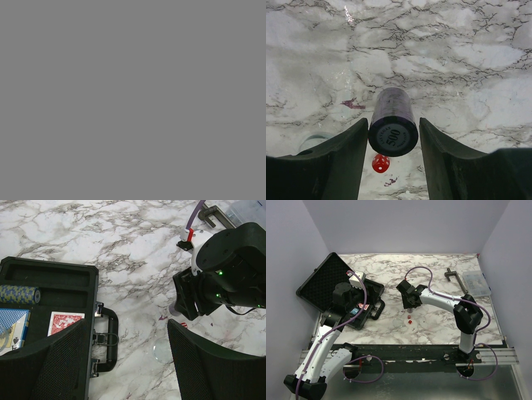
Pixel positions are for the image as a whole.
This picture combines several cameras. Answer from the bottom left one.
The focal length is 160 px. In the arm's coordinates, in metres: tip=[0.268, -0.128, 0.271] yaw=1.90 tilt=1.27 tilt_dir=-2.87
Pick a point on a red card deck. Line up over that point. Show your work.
Red card deck: at (64, 323)
Spot straight below the gripper: (111, 349)
Offset right in the image ≈ -0.098 m
Offset up in the image ≈ 0.045 m
Image right, in the arm's axes = (cos(yaw), sin(yaw)) = (cos(1.90), sin(1.90)) = (-0.323, 0.946)
Image up, in the arm's axes = (-sin(yaw), cos(yaw)) = (-0.946, -0.323)
Move = offset right × image right + offset up × image up = -0.098 × (-0.323, 0.946) + 0.045 × (-0.946, -0.323) = (-0.011, -0.107) m
Target = tip + move = (0.268, -0.128) + (-0.011, -0.107) = (0.257, -0.235) m
Length of the move = √((-0.011)² + (-0.107)²) = 0.108 m
Already lined up (within 0.02 m)? 0.108 ≥ 0.02, so no
